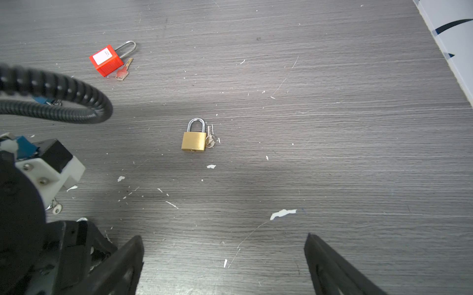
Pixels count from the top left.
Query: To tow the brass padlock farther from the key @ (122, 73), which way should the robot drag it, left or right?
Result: Right.
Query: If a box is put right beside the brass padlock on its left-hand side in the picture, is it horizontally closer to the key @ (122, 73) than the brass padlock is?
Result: Yes.
